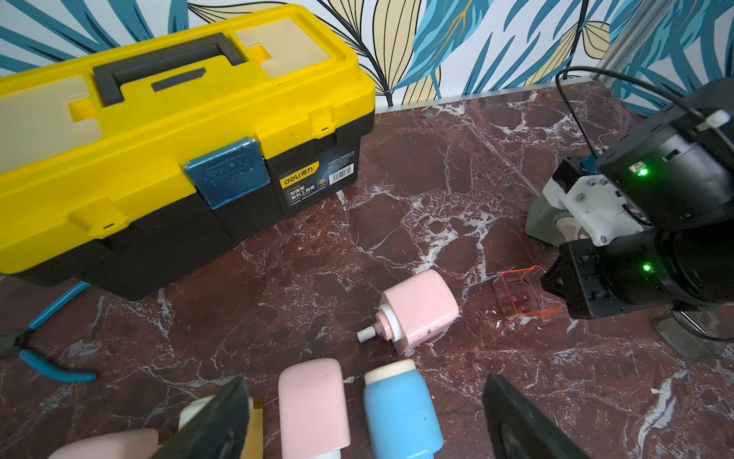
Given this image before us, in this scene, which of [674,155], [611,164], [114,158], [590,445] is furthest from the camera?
[590,445]

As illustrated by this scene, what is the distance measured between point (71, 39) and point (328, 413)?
1.703ft

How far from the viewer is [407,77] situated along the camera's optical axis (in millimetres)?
530

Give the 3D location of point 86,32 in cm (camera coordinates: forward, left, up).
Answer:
(34.5, 35.6, 23.4)

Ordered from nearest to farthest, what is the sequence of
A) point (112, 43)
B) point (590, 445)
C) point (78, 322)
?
1. point (590, 445)
2. point (78, 322)
3. point (112, 43)

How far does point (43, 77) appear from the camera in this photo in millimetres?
242

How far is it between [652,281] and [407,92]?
47.7cm

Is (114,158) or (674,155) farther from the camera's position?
(114,158)

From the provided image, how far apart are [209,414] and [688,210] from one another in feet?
0.863

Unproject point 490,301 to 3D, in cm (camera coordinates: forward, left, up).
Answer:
(35.3, -16.0, -8.8)

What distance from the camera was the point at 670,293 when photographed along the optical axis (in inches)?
7.90

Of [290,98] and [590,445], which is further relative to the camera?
[590,445]

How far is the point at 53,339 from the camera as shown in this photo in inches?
11.91

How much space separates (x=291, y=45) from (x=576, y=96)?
61.4 cm

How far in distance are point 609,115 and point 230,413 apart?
77.0cm

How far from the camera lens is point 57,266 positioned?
0.723 feet

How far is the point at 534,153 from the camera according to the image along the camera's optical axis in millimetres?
494

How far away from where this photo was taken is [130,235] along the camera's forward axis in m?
0.247

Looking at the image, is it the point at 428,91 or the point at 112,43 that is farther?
the point at 428,91

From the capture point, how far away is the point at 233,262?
359mm

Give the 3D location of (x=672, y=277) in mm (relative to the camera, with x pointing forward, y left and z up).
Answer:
(196, -221, -32)

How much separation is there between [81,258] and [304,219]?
0.755 ft

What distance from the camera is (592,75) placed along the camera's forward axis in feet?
2.093
